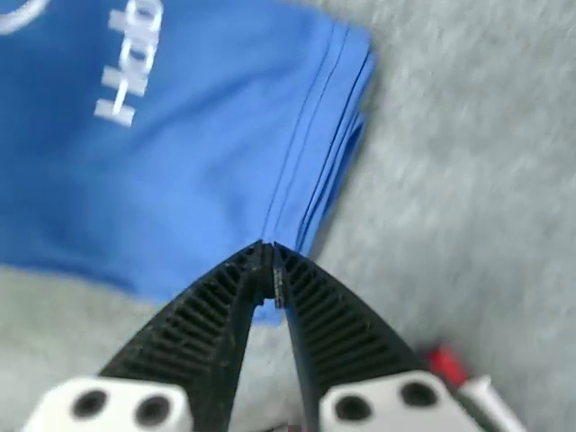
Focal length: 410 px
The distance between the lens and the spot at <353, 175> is 19.7 centimetres.
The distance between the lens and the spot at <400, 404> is 7.4 centimetres.
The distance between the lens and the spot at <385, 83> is 17.8 centimetres.
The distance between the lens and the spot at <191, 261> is 22.0 centimetres.
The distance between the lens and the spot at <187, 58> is 17.9 centimetres.
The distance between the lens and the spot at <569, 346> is 23.7 centimetres.
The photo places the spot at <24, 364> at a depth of 26.9 centimetres.
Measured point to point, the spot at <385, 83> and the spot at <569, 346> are 19.1 centimetres apart.
